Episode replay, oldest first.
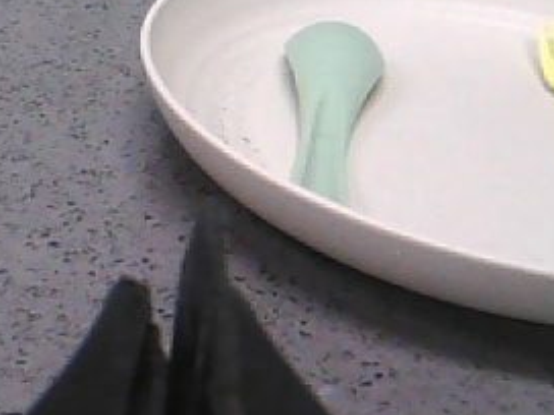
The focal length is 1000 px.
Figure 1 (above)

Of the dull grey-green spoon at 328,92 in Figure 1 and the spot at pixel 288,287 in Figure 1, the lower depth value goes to the spot at pixel 288,287 in Figure 1.
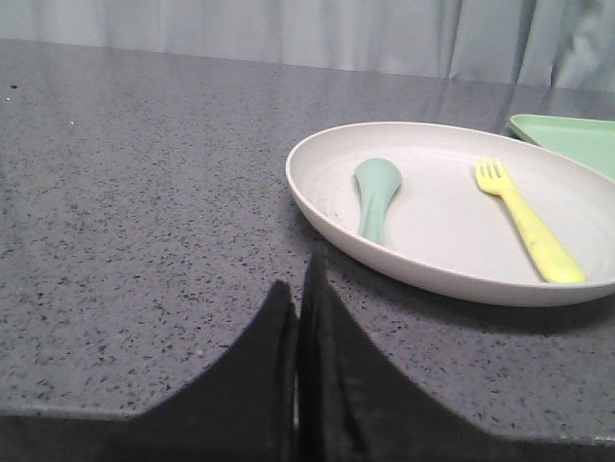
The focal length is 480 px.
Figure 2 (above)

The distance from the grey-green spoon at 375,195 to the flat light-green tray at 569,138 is 30 centimetres.
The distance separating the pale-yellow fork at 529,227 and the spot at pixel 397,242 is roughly 9 centimetres.
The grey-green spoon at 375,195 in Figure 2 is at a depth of 32 centimetres.
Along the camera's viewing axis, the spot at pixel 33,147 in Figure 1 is 29 centimetres out.
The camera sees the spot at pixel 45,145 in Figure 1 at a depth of 30 centimetres.
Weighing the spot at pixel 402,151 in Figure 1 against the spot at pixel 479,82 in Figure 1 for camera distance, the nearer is the spot at pixel 402,151 in Figure 1.
